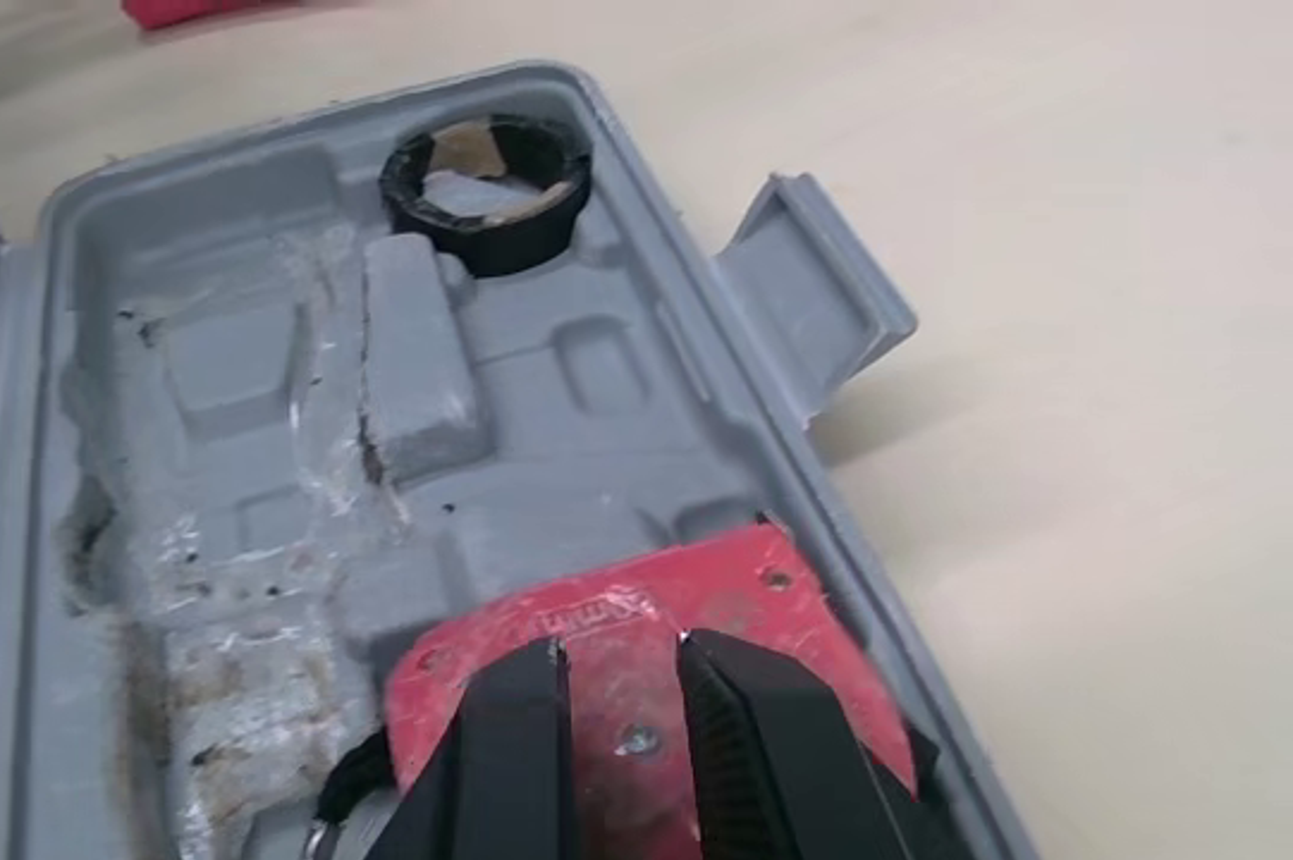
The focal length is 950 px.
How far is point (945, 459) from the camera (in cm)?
15.7
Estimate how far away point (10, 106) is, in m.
0.287
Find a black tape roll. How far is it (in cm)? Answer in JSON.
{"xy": [541, 154], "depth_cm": 20.5}
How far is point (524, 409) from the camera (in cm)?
16.7
